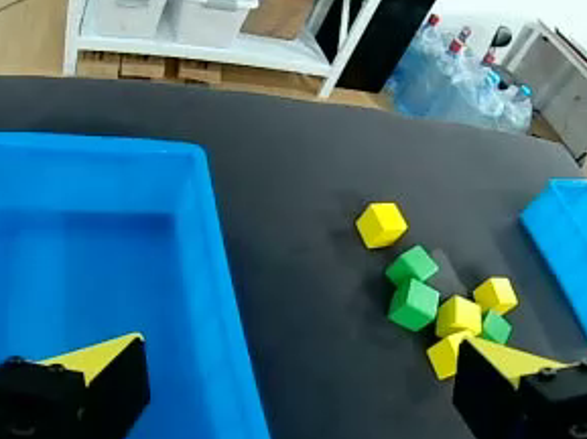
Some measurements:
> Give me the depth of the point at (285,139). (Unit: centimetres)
About 44.7 cm.
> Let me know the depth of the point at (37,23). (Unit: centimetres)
About 145.6 cm.
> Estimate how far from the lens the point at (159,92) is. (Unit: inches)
About 16.5 in.
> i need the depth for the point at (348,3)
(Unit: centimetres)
About 171.1 cm.
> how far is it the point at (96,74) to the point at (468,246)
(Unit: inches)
About 57.0 in.
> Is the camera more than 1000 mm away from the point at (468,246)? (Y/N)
N.
